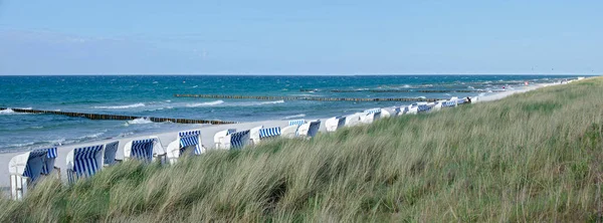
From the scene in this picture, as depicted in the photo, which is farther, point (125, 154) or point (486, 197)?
point (125, 154)

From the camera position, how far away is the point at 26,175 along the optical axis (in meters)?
7.91

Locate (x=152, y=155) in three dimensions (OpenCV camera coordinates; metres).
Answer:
(-2.63, 0.77, 10.63)

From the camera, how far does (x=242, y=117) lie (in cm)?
3606

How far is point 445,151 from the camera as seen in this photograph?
25.3ft

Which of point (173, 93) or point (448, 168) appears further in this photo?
point (173, 93)

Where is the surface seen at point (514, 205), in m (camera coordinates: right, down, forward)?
(1.60, 0.71, 4.55)

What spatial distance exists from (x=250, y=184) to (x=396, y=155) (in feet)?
7.63

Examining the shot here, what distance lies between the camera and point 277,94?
69125 mm

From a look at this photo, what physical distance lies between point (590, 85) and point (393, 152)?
32.3 metres

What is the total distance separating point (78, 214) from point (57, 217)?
0.18 m

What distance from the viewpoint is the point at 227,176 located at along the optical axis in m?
6.10

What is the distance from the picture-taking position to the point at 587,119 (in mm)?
9688

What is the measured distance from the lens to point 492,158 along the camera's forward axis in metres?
6.82

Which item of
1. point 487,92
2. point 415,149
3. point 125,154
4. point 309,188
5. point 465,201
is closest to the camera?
point 465,201

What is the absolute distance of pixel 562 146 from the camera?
282 inches

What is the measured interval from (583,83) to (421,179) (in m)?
43.2

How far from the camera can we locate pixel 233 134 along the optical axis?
11469 mm

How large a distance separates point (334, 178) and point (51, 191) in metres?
2.79

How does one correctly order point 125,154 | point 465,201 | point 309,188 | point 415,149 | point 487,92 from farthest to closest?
1. point 487,92
2. point 125,154
3. point 415,149
4. point 309,188
5. point 465,201

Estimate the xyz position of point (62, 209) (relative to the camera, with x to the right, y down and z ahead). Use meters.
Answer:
(-2.05, 0.84, 5.19)

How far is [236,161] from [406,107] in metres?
16.9

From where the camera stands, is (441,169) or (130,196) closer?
(130,196)
